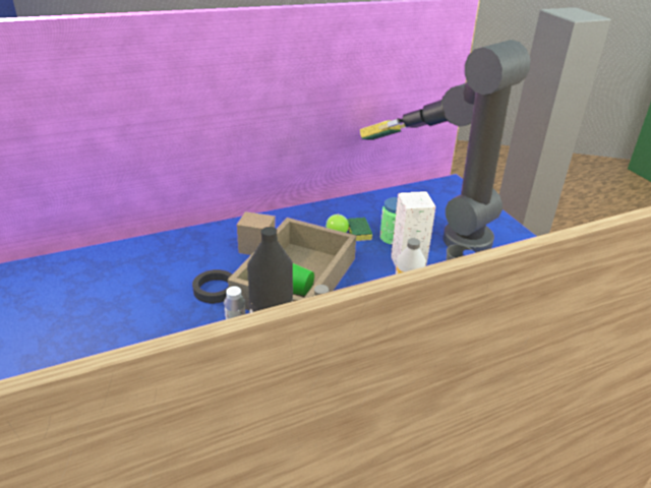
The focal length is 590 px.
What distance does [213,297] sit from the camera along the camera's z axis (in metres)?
1.40

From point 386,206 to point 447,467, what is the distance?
77.4 cm

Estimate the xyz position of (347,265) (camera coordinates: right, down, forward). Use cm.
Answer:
(5.7, 5.6, 152.3)

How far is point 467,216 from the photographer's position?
1544mm

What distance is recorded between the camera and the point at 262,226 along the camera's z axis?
1527 millimetres

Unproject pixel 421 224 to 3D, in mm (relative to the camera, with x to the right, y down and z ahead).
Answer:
(238, -49, 1449)

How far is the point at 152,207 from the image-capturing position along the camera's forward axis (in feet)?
5.45

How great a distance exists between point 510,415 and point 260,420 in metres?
0.47

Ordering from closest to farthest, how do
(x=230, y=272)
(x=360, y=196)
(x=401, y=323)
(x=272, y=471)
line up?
(x=401, y=323) < (x=272, y=471) < (x=230, y=272) < (x=360, y=196)

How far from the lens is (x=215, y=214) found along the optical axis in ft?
5.75

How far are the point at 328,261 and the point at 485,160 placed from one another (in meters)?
0.48

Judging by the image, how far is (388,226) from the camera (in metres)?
1.60

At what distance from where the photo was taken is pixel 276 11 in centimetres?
150.9

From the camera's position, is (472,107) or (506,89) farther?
(472,107)

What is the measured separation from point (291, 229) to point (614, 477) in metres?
1.01

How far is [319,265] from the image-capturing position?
1.54 metres

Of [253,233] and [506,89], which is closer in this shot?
[506,89]
